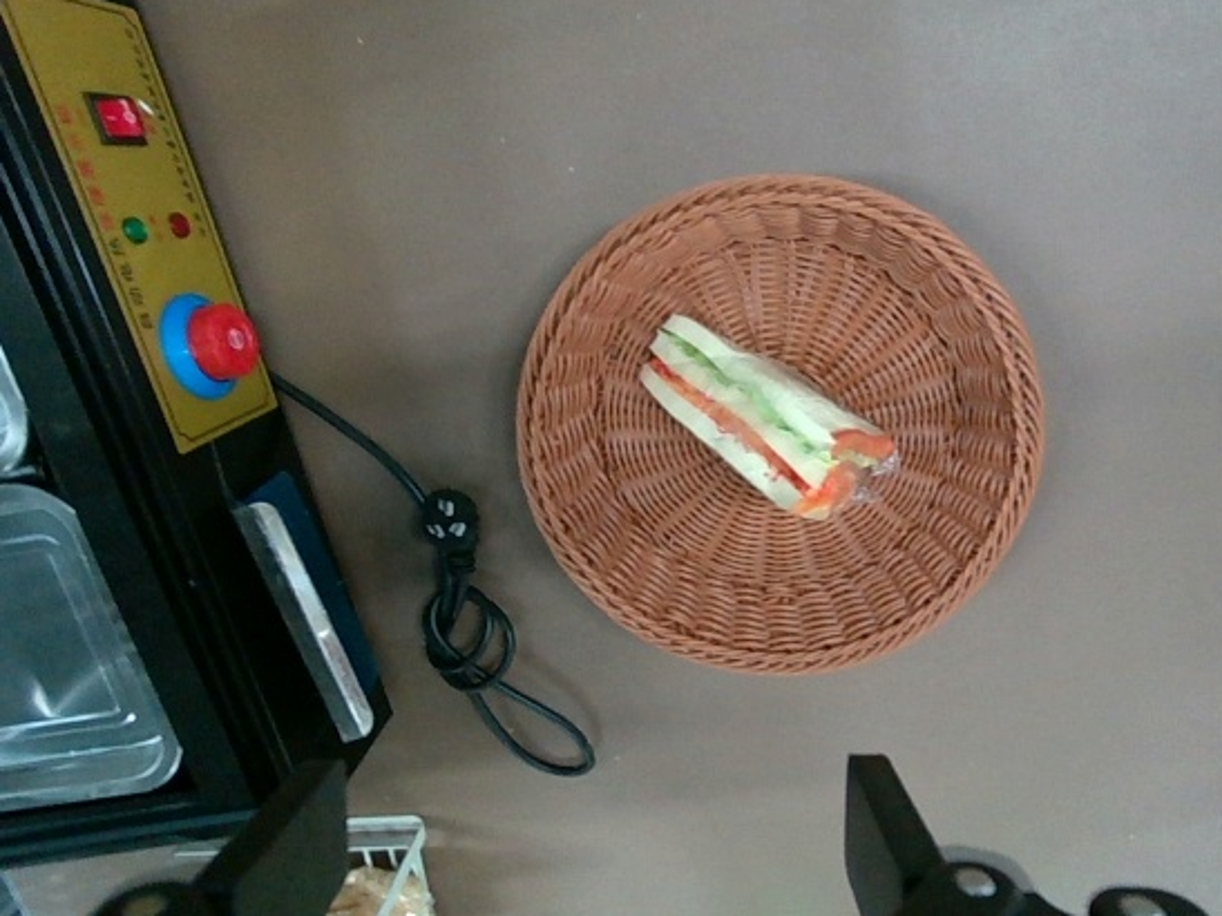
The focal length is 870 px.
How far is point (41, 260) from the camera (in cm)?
37.4
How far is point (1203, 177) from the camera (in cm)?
48.5
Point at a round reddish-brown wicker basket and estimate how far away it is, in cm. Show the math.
Position in the image: (816, 271)
Endpoints: (519, 424), (1042, 424)
Size in the image = 1042 - 519 = 523 px
True size: about 28.9 cm
Distance from the camera = focal length * true size / size in the image = 870 * 28.9 / 523 = 48.1 cm
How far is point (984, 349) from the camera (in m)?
0.479
